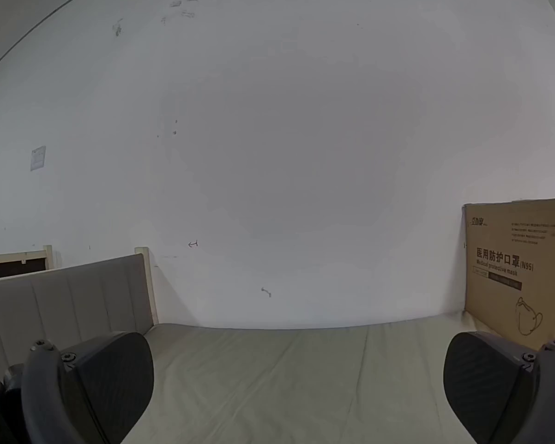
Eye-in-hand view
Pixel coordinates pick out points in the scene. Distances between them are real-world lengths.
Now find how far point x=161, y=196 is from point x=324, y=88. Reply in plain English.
Going straight from point x=324, y=88 to point x=161, y=196 covers 0.930 metres.
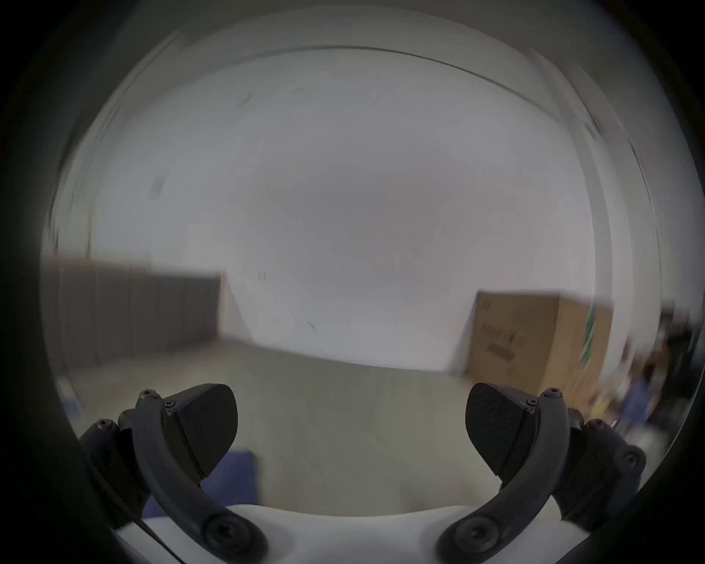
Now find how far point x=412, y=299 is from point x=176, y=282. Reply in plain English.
Going straight from point x=176, y=282 to point x=412, y=299 covers 1.191 metres.
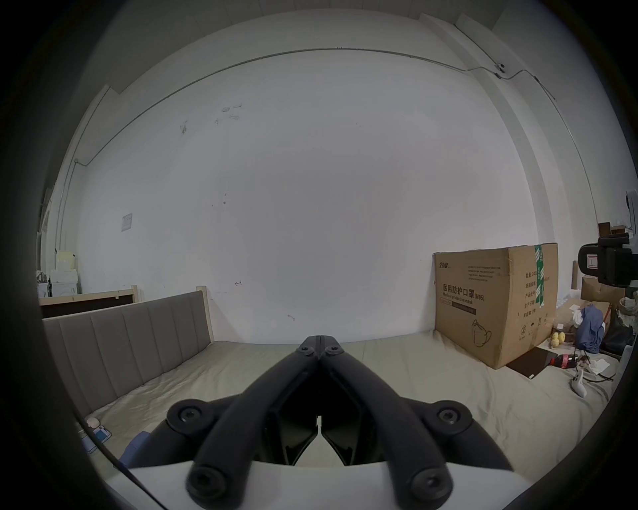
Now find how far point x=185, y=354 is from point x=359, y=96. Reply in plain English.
Going straight from point x=359, y=96 to point x=185, y=354 covers 2.135 metres.
